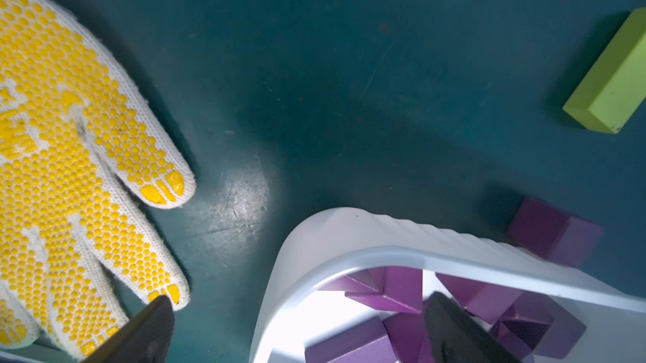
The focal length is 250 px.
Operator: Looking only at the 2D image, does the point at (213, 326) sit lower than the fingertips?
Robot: Yes.
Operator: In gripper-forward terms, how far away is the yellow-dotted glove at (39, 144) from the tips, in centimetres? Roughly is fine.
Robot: Roughly 5 centimetres.
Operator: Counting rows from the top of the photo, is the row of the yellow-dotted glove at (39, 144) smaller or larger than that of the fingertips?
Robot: The row number is smaller for the yellow-dotted glove at (39, 144).
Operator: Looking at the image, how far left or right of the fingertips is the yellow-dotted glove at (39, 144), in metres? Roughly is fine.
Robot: It's 0.13 metres to the left.
